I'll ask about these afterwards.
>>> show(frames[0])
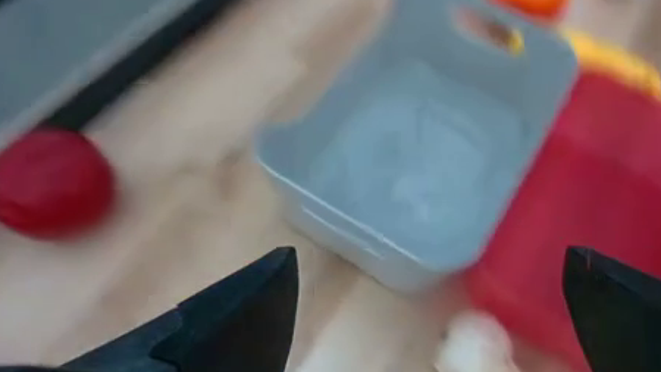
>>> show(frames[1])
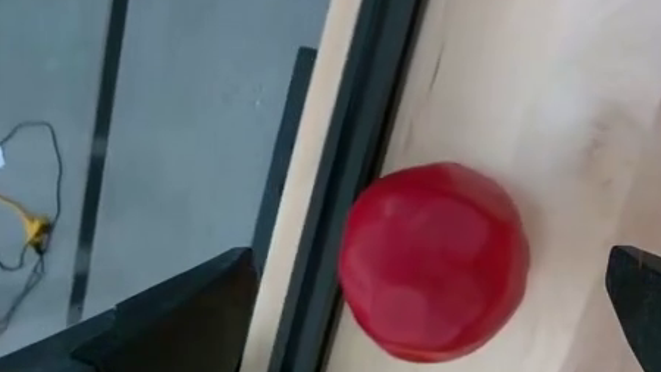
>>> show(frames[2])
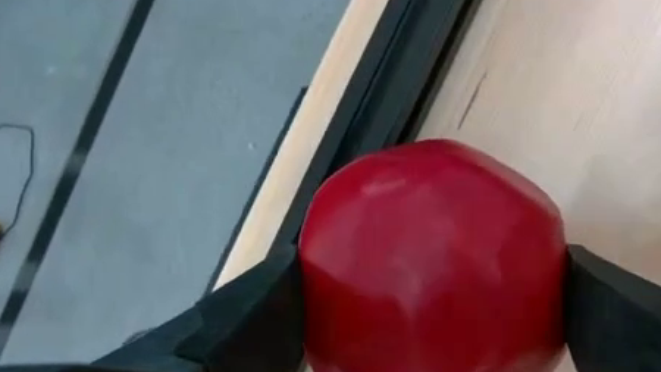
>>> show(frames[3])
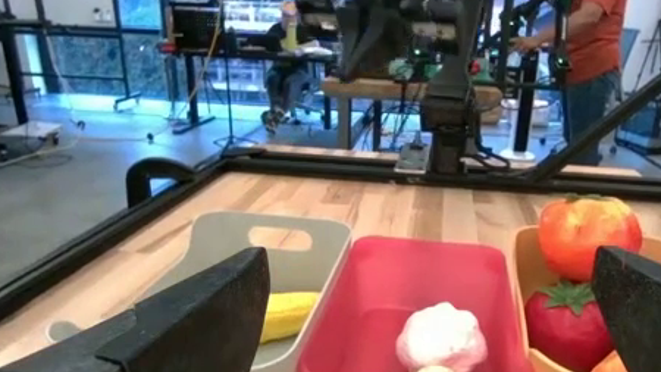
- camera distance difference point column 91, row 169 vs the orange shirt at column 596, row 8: 150 cm
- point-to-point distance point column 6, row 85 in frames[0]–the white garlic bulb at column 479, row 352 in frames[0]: 156 cm
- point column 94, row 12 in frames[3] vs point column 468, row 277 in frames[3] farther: point column 94, row 12 in frames[3]
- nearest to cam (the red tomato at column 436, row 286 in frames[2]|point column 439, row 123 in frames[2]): the red tomato at column 436, row 286 in frames[2]
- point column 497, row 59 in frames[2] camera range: 13 cm
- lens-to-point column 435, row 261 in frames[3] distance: 40 cm
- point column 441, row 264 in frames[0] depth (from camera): 23 cm
